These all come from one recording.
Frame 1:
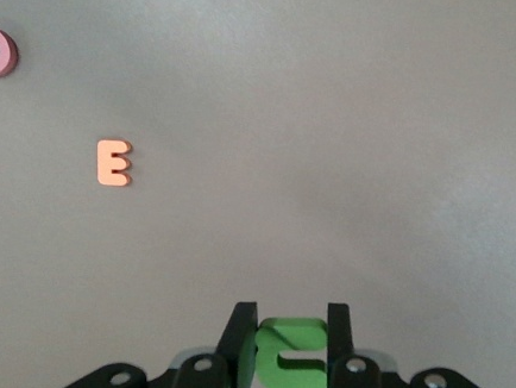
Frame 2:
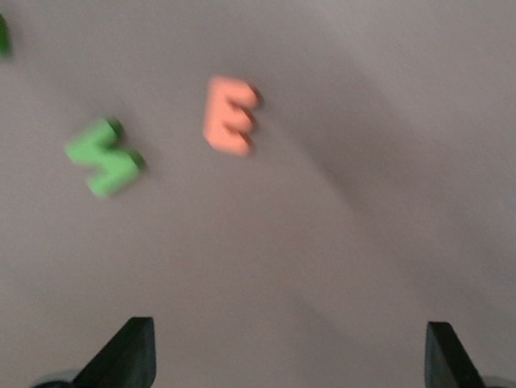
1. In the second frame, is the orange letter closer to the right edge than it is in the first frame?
Yes
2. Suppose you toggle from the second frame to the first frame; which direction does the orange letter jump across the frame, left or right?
Left
